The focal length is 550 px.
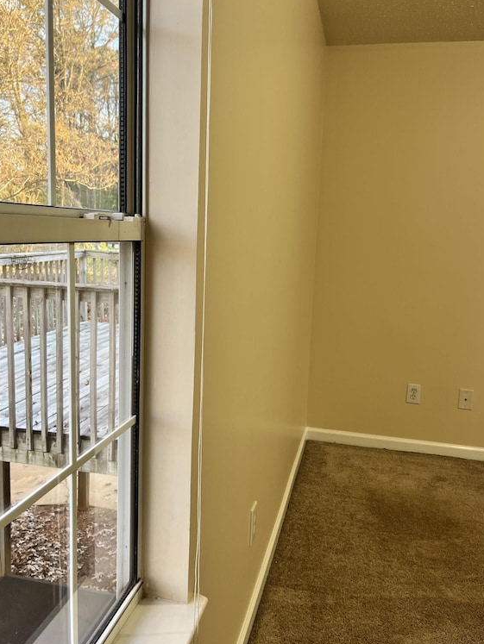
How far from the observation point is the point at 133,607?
3.29ft

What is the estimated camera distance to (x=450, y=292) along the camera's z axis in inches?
120

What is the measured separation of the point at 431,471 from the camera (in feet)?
9.57

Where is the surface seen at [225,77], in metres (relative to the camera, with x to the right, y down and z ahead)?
(-0.03, -0.47, 1.03)

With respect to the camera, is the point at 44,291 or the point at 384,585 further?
the point at 384,585

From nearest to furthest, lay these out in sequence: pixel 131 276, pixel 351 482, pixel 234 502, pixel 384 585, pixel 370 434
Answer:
pixel 131 276
pixel 234 502
pixel 384 585
pixel 351 482
pixel 370 434

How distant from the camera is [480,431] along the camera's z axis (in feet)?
10.2

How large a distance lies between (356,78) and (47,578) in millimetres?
2903

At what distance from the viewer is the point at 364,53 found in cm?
293

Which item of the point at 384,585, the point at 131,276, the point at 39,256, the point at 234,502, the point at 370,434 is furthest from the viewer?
the point at 370,434

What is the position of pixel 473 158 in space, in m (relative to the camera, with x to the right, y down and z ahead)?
(1.23, -0.87, 2.90)

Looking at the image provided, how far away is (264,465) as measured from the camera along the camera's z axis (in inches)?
71.0

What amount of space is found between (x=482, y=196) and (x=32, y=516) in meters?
2.86

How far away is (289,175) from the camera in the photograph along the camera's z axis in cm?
198

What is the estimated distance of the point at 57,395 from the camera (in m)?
0.77

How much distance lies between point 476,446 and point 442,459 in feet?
0.72

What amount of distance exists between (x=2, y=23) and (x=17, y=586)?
26.8 inches

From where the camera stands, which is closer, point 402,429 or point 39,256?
point 39,256

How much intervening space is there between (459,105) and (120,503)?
2.76 m

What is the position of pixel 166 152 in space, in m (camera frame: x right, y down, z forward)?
(-0.13, -0.28, 0.90)

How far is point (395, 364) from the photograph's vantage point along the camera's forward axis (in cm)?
315

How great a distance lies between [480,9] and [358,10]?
0.53 m

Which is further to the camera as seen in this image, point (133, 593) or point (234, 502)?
point (234, 502)
